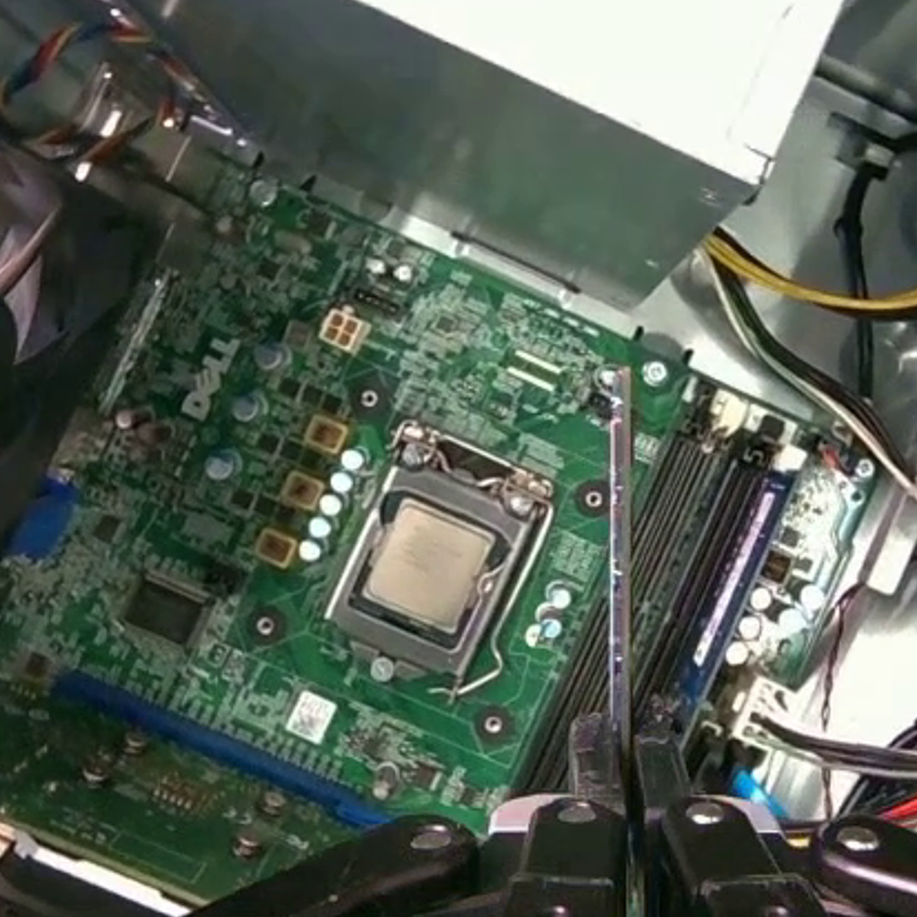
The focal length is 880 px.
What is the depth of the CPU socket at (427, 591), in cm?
26.6
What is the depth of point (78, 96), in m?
0.220
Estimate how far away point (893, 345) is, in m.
0.292
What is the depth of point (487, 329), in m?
0.273
